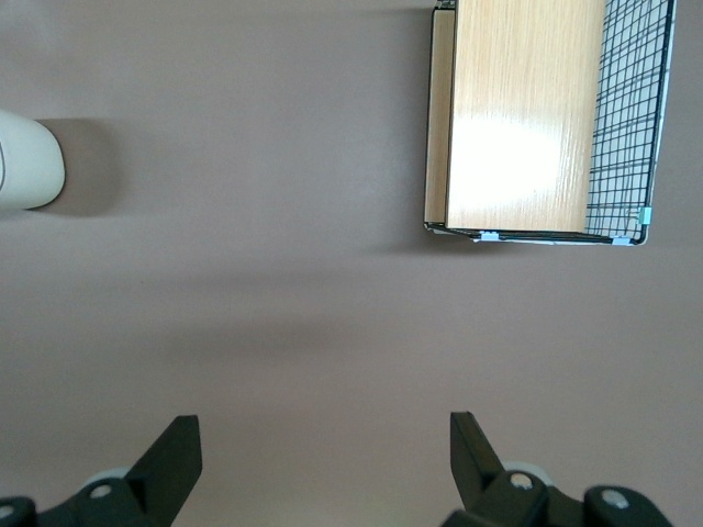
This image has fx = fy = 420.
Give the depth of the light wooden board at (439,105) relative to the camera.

58.7 cm

